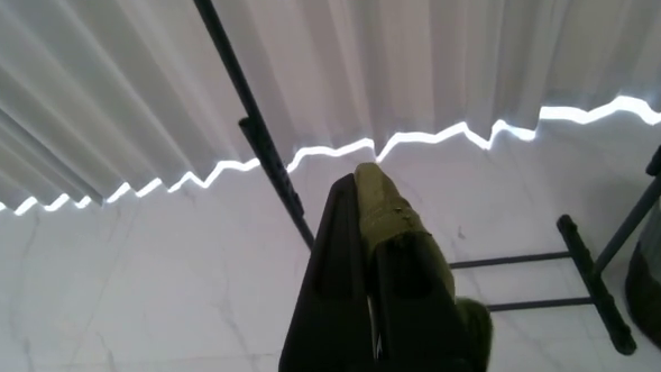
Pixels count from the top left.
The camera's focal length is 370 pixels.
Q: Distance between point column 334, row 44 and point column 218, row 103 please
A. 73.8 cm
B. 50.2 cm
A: B. 50.2 cm
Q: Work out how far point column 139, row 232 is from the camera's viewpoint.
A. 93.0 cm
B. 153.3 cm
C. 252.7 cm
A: B. 153.3 cm
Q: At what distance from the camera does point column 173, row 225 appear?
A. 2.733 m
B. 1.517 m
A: B. 1.517 m
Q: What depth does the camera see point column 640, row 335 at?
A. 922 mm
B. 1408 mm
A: A. 922 mm
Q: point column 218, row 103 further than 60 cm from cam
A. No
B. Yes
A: B. Yes
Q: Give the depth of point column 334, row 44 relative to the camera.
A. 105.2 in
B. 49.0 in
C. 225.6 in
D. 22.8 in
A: B. 49.0 in
